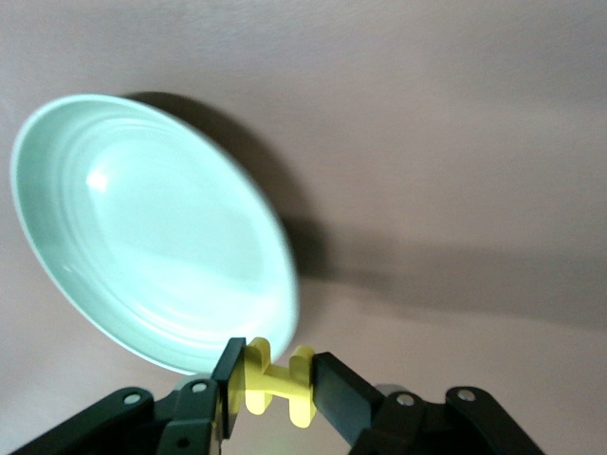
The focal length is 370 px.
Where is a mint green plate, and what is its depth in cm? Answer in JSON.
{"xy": [156, 236], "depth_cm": 24.6}
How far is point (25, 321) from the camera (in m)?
0.374
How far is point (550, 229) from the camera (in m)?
0.169
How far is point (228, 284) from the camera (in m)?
0.246
